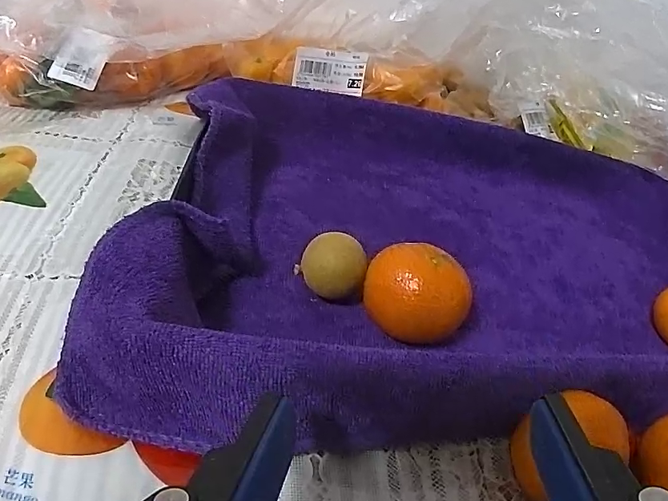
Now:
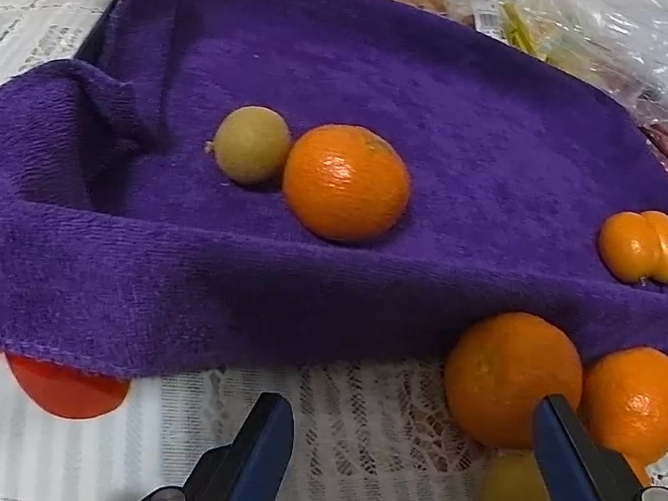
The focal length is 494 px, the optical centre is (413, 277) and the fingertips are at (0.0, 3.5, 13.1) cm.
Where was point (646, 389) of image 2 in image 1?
out of view
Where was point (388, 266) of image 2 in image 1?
[455, 361]
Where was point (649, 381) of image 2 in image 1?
out of view
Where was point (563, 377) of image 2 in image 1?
[612, 442]
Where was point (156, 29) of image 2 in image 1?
[238, 164]
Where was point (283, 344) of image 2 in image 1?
[371, 431]
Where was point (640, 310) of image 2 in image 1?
out of view
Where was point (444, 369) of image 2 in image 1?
[511, 446]
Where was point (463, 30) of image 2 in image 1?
[511, 133]
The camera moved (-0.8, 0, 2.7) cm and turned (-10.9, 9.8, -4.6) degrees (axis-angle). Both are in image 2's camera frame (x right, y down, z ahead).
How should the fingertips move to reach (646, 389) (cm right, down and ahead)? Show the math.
Same point in image 1: out of view, so can't triangulate
Estimated depth ≈ 14.5 cm
Right of the camera ≈ 7.6 cm
Down from the camera ≈ 3.6 cm
Offset = (right, down, depth) - fingertips = (7.6, 3.6, 14.5) - (0.0, 3.5, 13.1) = (7.6, 0.1, 1.4) cm
If I closed now, would that point be between the fingertips? no
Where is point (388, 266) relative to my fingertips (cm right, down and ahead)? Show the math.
Same point in image 1: (455, 361)
Lens distortion: small
Corrected for the turn = (455, 361) rotated by (10.9, -9.8, 4.6) degrees = (367, 266)
Shift in x = 367 - 388 = -21 px
Pixels from centre = 367 - 413 = -46 px
Depth = (focal length · move right - pixels from centre · move ahead) / shift = (494 · (-0.8) - (-46) · 2.7) / (-21) = (-395.2 - (-124.2)) / (-21) = -271 / (-21) = 12.9 cm
Right of the camera = (x - centre x) · depth / focal length = (388 - 413) · 12.9 / 494 = -0.7 cm
Down from the camera = (y - centre y) · depth / focal length = (266 - 277) · 12.9 / 494 = -0.3 cm
Offset = (right, down, depth) - fingertips = (-0.7, -0.3, 12.9) - (0.0, 3.5, 13.1) = (-0.7, -3.8, -0.2) cm
If I closed now, would that point be between the fingertips? no
